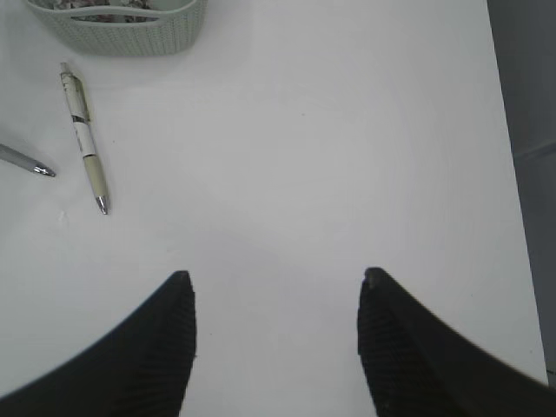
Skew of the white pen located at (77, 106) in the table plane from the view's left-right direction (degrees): 73
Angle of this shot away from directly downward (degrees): 11
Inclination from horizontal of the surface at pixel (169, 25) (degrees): 81
